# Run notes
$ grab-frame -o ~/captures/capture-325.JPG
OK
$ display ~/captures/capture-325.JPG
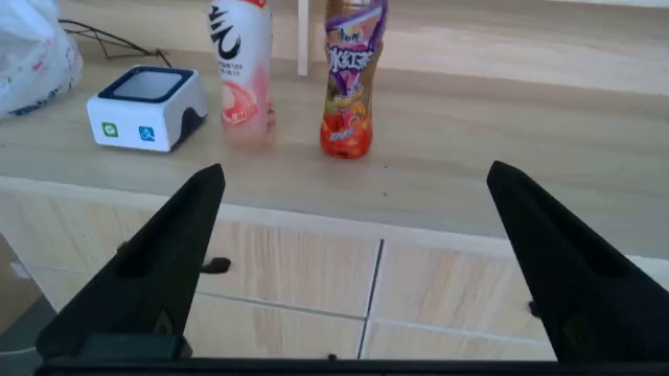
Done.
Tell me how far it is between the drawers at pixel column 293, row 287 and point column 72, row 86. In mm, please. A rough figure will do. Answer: 491
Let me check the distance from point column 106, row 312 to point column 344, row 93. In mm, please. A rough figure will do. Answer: 322
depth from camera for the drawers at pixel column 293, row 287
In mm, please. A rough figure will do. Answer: 398
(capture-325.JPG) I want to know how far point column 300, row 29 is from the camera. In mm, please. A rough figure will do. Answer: 606
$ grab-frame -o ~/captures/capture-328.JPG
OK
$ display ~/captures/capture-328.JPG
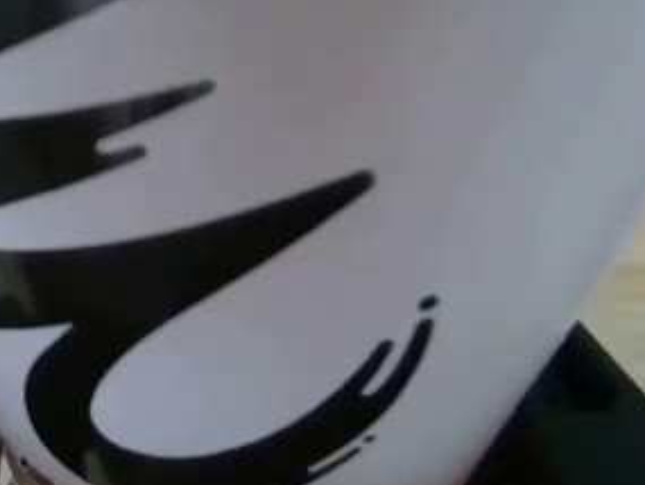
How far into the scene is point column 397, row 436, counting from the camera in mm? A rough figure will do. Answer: 75
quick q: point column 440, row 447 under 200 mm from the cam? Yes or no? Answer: yes
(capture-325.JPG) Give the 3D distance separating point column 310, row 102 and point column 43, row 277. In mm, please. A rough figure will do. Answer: 458
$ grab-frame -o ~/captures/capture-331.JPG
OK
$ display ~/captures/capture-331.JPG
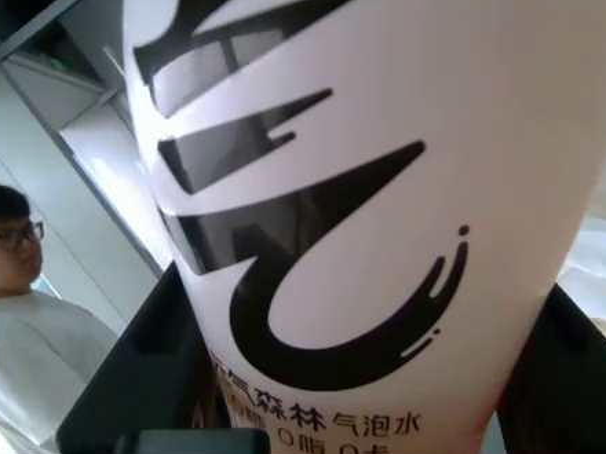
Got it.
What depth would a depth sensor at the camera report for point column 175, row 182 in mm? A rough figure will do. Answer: 64
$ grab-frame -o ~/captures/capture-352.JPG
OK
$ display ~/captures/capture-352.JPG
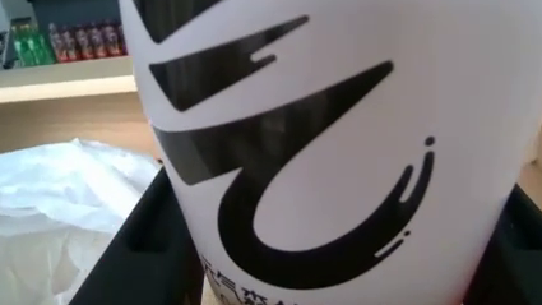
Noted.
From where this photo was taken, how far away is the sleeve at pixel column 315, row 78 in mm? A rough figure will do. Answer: 54
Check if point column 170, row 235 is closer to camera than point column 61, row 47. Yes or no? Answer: yes
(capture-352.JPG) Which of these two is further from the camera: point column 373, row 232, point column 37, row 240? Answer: point column 37, row 240
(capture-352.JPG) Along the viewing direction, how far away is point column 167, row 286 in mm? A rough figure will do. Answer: 74
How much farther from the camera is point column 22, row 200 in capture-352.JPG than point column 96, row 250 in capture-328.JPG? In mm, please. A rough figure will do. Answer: 322
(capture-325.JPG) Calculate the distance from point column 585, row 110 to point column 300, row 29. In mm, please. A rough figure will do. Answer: 513
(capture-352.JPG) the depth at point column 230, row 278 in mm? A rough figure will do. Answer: 79
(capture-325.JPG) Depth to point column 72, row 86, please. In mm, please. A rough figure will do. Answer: 548
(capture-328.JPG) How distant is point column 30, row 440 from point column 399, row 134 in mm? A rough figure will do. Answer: 48
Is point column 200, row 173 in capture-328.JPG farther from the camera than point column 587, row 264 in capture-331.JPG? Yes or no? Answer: no
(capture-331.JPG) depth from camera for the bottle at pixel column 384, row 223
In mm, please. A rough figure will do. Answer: 59
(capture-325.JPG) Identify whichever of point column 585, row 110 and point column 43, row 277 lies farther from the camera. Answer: point column 585, row 110
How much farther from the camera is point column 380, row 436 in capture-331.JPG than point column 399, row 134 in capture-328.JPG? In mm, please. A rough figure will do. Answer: 21
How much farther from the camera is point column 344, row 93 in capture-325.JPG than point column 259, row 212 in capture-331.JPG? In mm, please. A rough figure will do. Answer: 297
